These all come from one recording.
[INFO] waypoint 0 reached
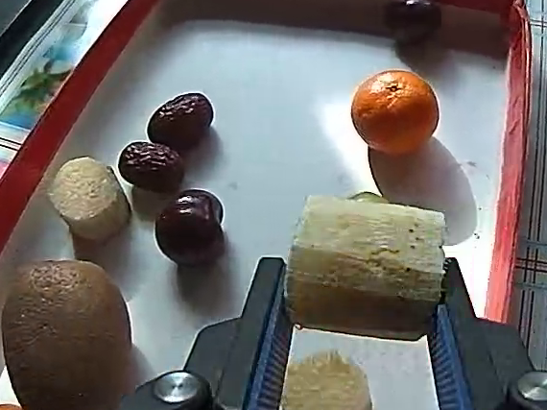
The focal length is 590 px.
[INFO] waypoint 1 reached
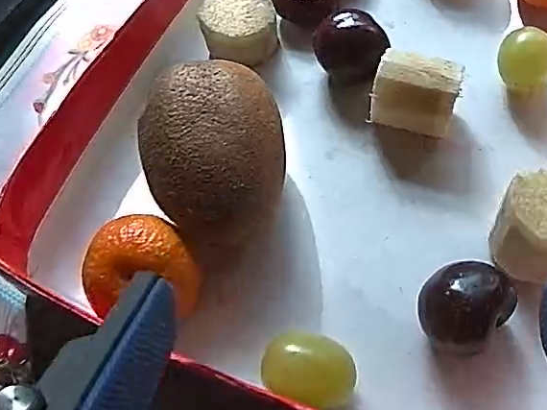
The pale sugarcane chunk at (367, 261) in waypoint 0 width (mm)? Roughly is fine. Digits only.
28
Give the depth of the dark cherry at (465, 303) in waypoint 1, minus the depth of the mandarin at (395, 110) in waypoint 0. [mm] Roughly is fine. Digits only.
-83
